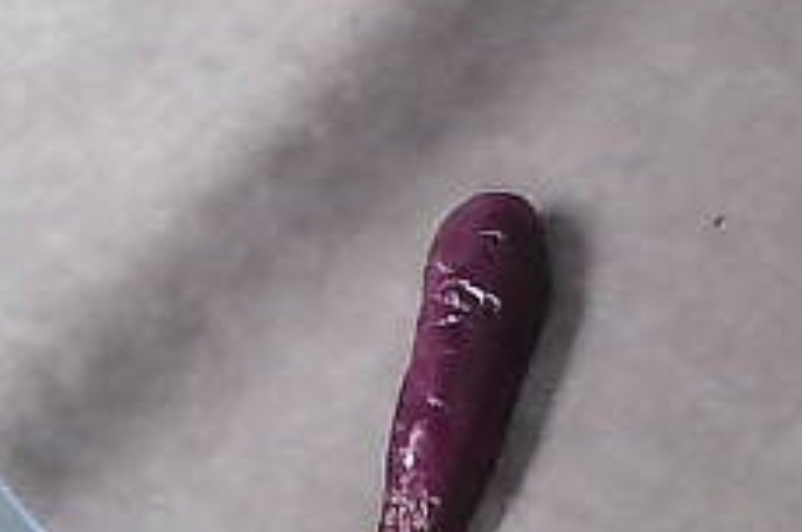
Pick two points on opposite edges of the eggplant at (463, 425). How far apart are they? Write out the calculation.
Physical size: about 3.8 cm
Opposite edges: (398, 412), (504, 434)
Size in the image = sqrt((504 - 398)^2 + (434 - 412)^2) = 108 px
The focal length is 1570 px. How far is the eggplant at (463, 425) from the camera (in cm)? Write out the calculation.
Distance = focal length * physical size / size in the image = 1570 * 3.8 / 108 = 55.2 cm
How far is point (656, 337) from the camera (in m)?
0.549
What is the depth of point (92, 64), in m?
0.783
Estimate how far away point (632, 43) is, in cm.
62.7
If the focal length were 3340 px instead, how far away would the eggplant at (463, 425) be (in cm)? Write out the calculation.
Distance = focal length * physical size / size in the image = 3340 * 3.8 / 108 = 117.5 cm
